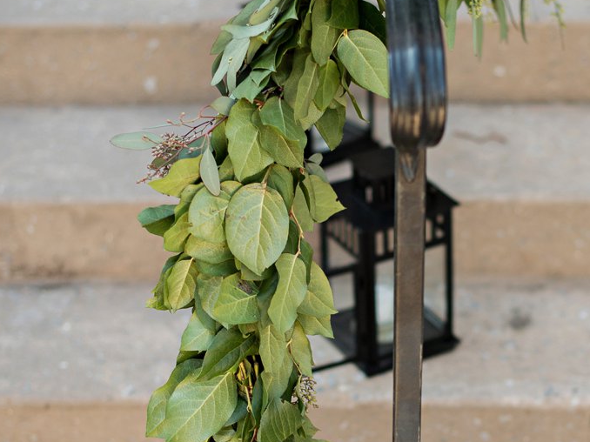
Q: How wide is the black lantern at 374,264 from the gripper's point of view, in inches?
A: 8.0 inches
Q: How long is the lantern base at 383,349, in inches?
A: 9.2 inches
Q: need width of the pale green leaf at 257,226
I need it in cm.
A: 7.1 centimetres
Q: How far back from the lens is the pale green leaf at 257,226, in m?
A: 2.069 metres
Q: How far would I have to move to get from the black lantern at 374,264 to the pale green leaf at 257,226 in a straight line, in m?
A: 0.706 metres
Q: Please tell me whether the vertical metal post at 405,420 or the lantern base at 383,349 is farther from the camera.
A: the lantern base
